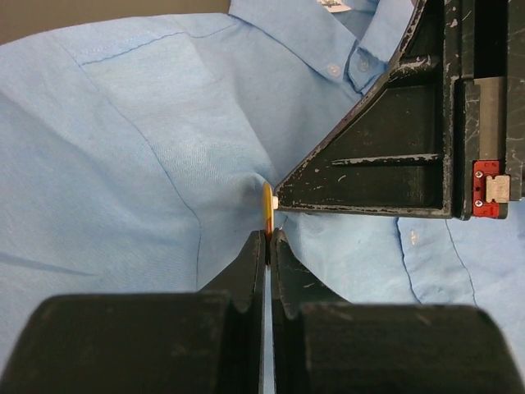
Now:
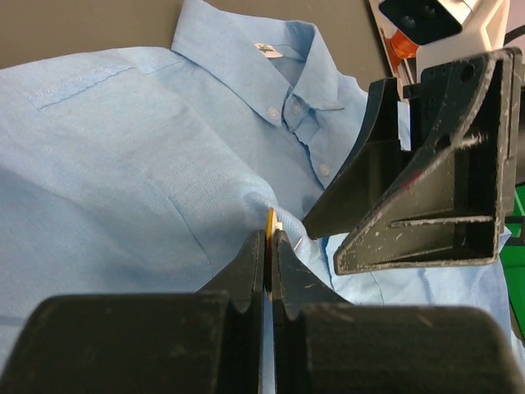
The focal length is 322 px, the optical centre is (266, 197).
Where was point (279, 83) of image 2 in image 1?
[342, 37]
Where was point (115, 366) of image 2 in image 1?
on the gripper
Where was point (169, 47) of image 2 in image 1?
[227, 11]
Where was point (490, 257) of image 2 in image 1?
moved
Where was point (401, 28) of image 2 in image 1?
out of view
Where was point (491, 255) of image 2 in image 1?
moved
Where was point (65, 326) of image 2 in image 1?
on the gripper
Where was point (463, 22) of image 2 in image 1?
out of view
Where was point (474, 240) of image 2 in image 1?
moved
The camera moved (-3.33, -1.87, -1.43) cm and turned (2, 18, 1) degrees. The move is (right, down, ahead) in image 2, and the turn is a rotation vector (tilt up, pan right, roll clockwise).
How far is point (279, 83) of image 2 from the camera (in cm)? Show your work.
In image 1: (342, 37)
Lens distortion: small
With the camera's turn undone = (342, 37) rotated by (-2, -18, -1) degrees = (236, 54)
Disparity in x = 236 - 279 = -43 px
Pixels from centre = 236 - 266 = -30 px
Depth = (focal length * move right - pixels from centre * move ahead) / disparity = (322 * (-3.33) - (-30) * (-1.43)) / (-43) = (-1072.26 - 42.9) / (-43) = -1115.16 / (-43) = 25.9 cm
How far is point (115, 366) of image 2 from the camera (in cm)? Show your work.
In image 1: it moves with the camera, so can't triangulate
Estimated depth: about 3.0 cm
